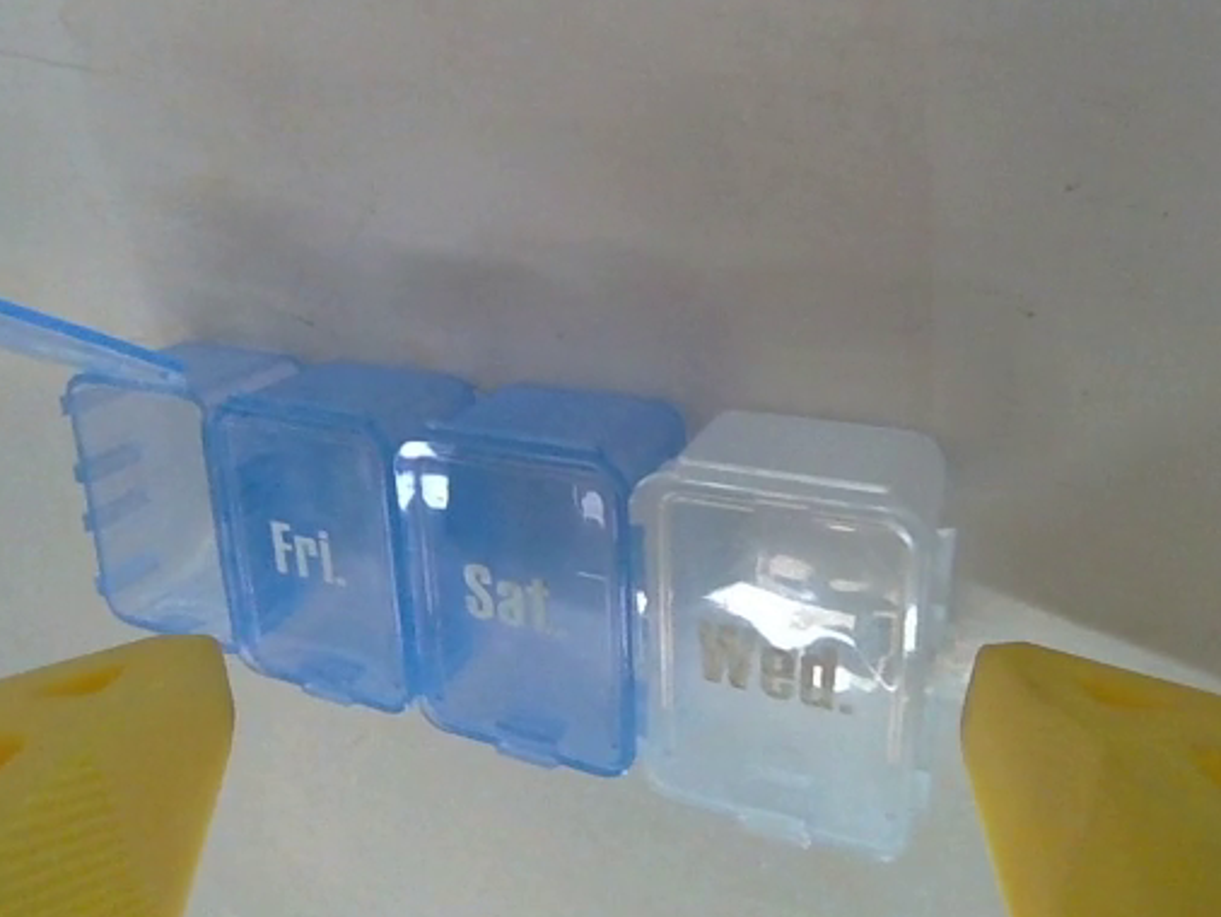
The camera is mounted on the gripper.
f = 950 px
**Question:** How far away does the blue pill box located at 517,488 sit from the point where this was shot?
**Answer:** ~102 mm.

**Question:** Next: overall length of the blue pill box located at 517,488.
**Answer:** ~43 mm.

